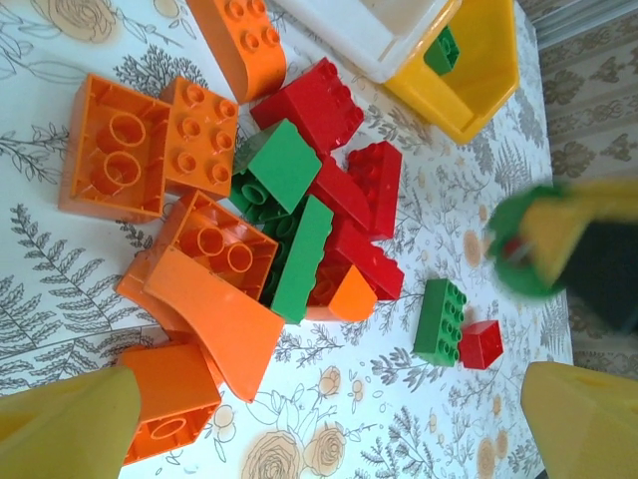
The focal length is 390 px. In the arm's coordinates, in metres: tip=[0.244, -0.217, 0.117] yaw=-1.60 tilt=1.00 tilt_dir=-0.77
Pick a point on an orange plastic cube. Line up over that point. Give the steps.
Orange plastic cube: at (114, 164)
Where the gripper would land: (173, 362)
Error right in the picture ≈ -0.028 m
Error up in the picture ≈ 0.074 m
Picture right, in the arm's axes = (cos(yaw), sin(yaw)) = (cos(-1.60), sin(-1.60)) = (-0.029, -1.000)
Picture up, in the arm's axes = (-sin(yaw), cos(yaw)) = (1.000, -0.029)
Move = error right · picture right + error up · picture up = -0.028 · (-0.029, -1.000) + 0.074 · (1.000, -0.029) = (0.075, 0.026) m
New position = tip + move = (0.244, -0.217) + (0.075, 0.026) = (0.319, -0.191) m
Length of the move = √(0.075² + 0.026²) = 0.079 m
Already lined up (within 0.02 m)? 0.079 ≥ 0.02, so no
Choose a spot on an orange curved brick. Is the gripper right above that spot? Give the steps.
Orange curved brick: at (242, 39)
Where the gripper would land: (173, 362)
Error right in the picture ≈ 0.021 m
Error up in the picture ≈ 0.155 m
Picture right, in the arm's axes = (cos(yaw), sin(yaw)) = (cos(-1.60), sin(-1.60)) = (-0.029, -1.000)
Picture up, in the arm's axes = (-sin(yaw), cos(yaw)) = (1.000, -0.029)
Move = error right · picture right + error up · picture up = 0.021 · (-0.029, -1.000) + 0.155 · (1.000, -0.029) = (0.154, -0.025) m
New position = tip + move = (0.244, -0.217) + (0.154, -0.025) = (0.398, -0.242) m
Length of the move = √(0.154² + (-0.025)²) = 0.156 m
Lined up (within 0.02 m)? 0.156 ≥ 0.02, so no
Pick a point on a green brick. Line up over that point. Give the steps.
Green brick: at (440, 334)
Where the gripper would land: (173, 362)
Error right in the picture ≈ 0.210 m
Error up in the picture ≈ 0.005 m
Picture right, in the arm's axes = (cos(yaw), sin(yaw)) = (cos(-1.60), sin(-1.60)) = (-0.029, -1.000)
Picture up, in the arm's axes = (-sin(yaw), cos(yaw)) = (1.000, -0.029)
Move = error right · picture right + error up · picture up = 0.210 · (-0.029, -1.000) + 0.005 · (1.000, -0.029) = (-0.001, -0.210) m
New position = tip + move = (0.244, -0.217) + (-0.001, -0.210) = (0.243, -0.427) m
Length of the move = √((-0.001)² + (-0.210)²) = 0.210 m
Already lined up (within 0.02 m)? 0.210 ≥ 0.02, so no
